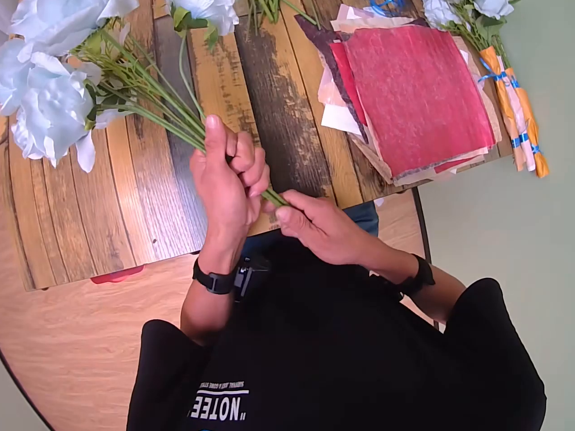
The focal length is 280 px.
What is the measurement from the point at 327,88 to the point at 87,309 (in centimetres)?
145.3

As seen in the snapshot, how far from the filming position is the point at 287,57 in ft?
1.279

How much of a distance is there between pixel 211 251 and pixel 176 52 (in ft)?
1.057

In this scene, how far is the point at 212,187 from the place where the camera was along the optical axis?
265 millimetres

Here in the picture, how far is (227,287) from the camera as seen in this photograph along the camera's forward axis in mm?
351

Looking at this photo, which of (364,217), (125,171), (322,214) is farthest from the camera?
(364,217)

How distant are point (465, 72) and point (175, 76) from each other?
53.4 cm

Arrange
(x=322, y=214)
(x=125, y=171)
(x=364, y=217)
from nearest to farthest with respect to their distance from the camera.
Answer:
(x=322, y=214)
(x=125, y=171)
(x=364, y=217)

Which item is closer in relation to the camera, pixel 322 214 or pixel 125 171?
pixel 322 214

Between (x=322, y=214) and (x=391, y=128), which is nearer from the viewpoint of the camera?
(x=322, y=214)

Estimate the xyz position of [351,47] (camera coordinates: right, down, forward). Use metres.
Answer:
(0.101, -0.269, 0.380)

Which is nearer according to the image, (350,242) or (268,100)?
(350,242)

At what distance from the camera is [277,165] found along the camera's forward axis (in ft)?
1.322

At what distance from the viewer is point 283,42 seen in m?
0.387

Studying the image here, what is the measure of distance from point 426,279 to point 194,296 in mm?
324

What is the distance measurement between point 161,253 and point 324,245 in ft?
0.813

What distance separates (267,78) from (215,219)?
0.792 ft

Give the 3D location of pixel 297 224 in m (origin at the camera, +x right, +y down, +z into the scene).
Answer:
(0.011, 0.011, 0.322)

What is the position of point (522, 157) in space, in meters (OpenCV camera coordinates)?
(0.516, -0.116, 0.439)

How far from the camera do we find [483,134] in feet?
1.381

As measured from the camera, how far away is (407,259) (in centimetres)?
35.0

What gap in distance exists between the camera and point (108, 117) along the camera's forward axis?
27.2cm

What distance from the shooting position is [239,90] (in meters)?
0.386
